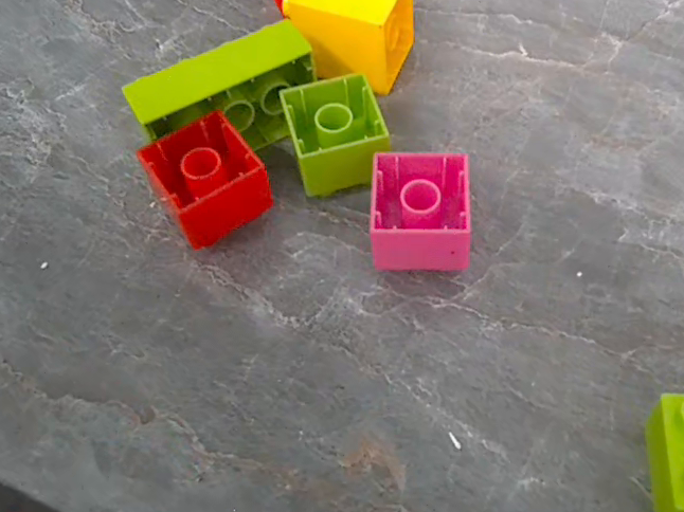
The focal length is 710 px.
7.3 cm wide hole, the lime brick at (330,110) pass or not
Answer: yes
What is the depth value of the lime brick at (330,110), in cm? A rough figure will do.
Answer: 25
